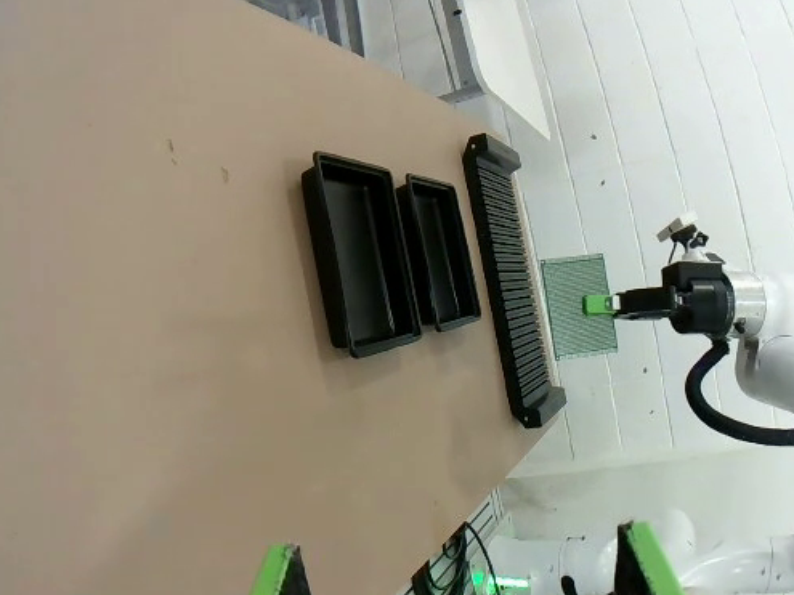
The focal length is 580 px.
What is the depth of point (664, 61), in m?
1.765
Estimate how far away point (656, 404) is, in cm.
202.6
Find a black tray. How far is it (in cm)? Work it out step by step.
Position in the image: (356, 234)
Edge pixels: (342, 158), (378, 351)
Size in the image = √((378 - 342)² + (351 - 158)²) = 196 px
True size ≈ 18.9 cm
Depth = focal length × true size / size in the image = 580 × 18.9 / 196 = 55.9 cm
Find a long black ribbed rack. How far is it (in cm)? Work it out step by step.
Position in the image: (534, 400)
Edge pixels: (486, 135), (542, 424)
Size in the image = √((542 - 486)² + (424 - 135)²) = 294 px
True size ≈ 47.1 cm
Depth = focal length × true size / size in the image = 580 × 47.1 / 294 = 92.9 cm
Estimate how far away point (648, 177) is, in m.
1.888
